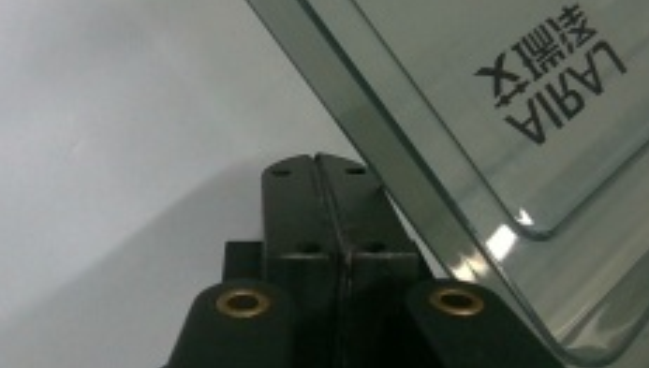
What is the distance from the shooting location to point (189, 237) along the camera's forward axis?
0.349ft

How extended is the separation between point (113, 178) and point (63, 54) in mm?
26

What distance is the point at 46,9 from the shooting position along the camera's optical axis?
0.113 m

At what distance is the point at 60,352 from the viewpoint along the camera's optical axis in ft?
0.306

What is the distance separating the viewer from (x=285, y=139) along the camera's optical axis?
11.1cm

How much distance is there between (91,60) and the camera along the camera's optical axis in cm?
11.2

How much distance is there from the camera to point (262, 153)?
0.368 feet

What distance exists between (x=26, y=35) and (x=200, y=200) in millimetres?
45

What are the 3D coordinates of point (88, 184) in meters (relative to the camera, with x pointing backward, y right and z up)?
(-0.104, -0.042, 0.000)

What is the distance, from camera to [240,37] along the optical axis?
123 mm

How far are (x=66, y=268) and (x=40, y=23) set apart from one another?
0.047m

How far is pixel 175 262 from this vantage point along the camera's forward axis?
0.341 ft

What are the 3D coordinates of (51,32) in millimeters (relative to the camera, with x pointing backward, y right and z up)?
(-112, -51, 28)

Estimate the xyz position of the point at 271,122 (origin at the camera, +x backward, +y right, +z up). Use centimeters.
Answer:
(-11.3, -1.0, 1.1)

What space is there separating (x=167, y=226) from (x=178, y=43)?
0.037 meters

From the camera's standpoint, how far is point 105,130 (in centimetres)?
10.8
